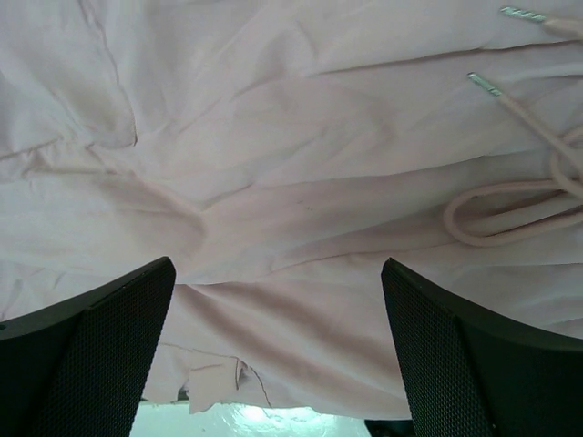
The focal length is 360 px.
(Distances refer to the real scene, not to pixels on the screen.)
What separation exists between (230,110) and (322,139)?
64 millimetres

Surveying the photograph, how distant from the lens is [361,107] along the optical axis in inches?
8.03

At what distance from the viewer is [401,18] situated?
0.178 m

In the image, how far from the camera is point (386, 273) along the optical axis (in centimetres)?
14.4

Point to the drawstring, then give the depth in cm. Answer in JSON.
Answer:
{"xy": [510, 205], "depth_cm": 19.1}

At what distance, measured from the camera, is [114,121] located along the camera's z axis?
255 millimetres

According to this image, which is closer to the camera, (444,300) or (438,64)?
(444,300)

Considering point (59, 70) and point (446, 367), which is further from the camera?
point (59, 70)

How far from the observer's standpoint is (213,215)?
0.266 metres

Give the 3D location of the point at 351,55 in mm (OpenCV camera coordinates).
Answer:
(33, -93, 195)

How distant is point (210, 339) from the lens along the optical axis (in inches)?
12.45

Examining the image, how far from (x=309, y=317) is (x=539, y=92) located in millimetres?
198

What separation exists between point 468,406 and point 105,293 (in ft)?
0.319

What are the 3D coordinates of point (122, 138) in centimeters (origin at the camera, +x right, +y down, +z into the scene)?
(-12.1, -6.1, 25.4)

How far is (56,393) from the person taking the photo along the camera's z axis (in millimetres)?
76

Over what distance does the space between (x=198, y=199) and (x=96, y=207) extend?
0.104 m

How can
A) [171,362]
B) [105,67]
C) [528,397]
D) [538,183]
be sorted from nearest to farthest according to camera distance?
1. [528,397]
2. [538,183]
3. [105,67]
4. [171,362]

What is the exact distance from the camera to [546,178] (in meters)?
0.180
